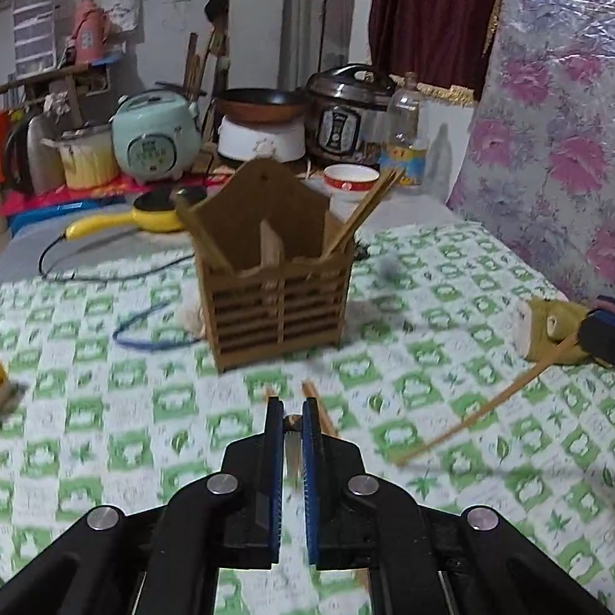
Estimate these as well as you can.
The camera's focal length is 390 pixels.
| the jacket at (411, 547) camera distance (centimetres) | not in view |
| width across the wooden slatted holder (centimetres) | 14.4 |
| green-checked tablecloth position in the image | (104, 388) |
